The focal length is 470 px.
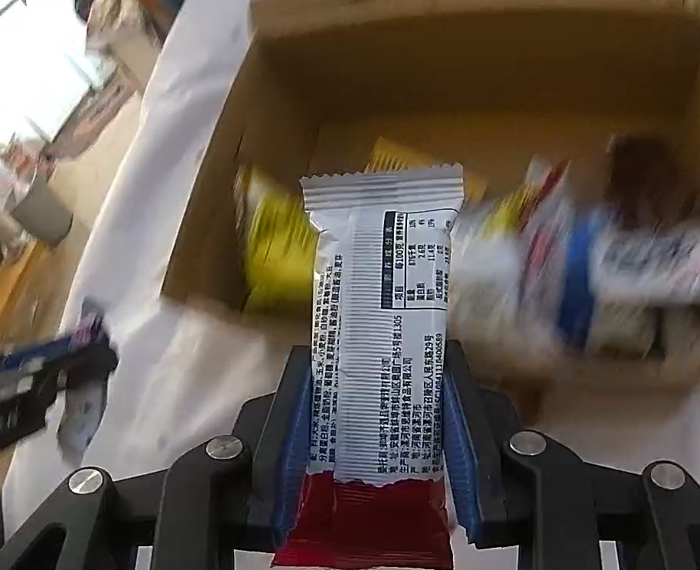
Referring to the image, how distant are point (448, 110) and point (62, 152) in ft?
7.76

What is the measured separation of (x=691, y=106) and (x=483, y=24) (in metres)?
0.14

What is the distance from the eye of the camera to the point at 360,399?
0.11 meters

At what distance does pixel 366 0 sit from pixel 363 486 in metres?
0.43

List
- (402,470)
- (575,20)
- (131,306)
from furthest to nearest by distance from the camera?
(131,306) → (575,20) → (402,470)

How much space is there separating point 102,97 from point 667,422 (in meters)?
2.77

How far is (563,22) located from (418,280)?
20.8 cm

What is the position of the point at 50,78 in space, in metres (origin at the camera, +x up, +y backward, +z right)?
(1.096, -2.062, -1.709)

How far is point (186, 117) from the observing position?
45.3cm

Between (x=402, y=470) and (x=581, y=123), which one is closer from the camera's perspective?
(x=402, y=470)

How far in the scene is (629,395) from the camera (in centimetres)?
20.7

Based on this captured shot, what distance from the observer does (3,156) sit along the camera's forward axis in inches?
66.98

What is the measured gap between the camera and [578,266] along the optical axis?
0.599ft

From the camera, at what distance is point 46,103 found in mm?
2077

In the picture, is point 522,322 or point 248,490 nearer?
point 248,490

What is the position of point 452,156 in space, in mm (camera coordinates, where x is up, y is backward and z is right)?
(87, -306, 70)

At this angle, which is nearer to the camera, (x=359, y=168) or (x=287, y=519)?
(x=287, y=519)

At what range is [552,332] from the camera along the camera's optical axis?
182mm

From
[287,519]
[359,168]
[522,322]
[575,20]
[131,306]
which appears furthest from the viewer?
[131,306]

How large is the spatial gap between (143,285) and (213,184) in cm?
19.2

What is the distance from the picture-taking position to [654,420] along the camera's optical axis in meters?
0.20

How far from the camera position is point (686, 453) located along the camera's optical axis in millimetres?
178

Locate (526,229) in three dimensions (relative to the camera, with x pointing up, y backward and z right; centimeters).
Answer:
(2.3, -18.8, 7.4)
